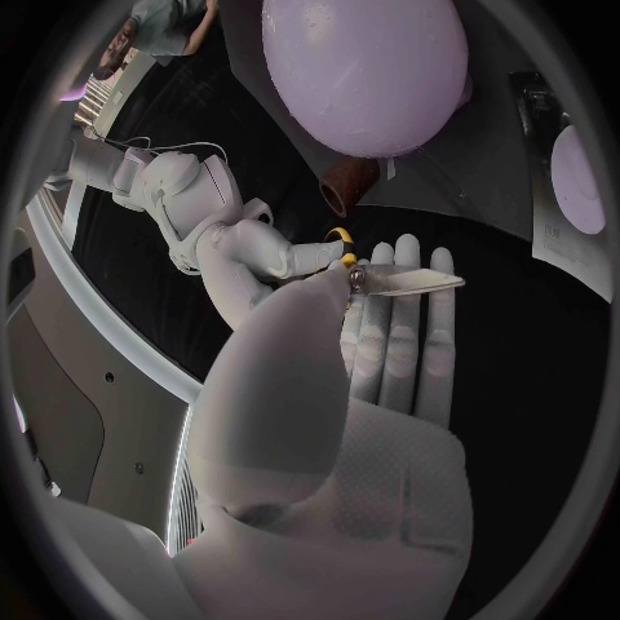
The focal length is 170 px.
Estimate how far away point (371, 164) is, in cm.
29.6
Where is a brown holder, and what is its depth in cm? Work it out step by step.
Pixel: (342, 186)
Edges: (333, 166), (363, 193)
Size in the image = sqrt((363 - 333)**2 + (193 - 166)**2) = 40 px
Actual size ~ 7.3 cm
Distance from the camera = focal length * actual size / size in the image = 170 * 7.3 / 40 = 31.0 cm
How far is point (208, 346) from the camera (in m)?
1.341
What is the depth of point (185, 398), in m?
1.186
